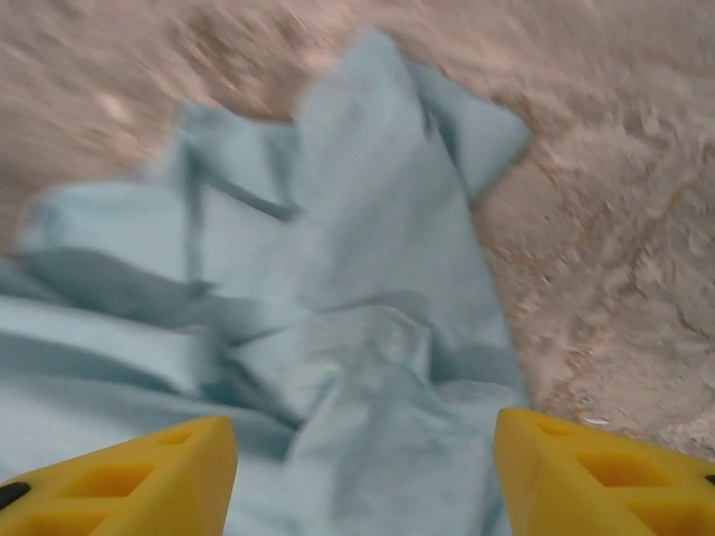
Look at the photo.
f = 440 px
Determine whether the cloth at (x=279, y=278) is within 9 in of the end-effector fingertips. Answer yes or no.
yes
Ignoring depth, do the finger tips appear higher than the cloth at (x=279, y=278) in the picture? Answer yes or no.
no
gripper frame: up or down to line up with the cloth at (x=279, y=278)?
down
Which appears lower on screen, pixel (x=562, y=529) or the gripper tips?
pixel (x=562, y=529)
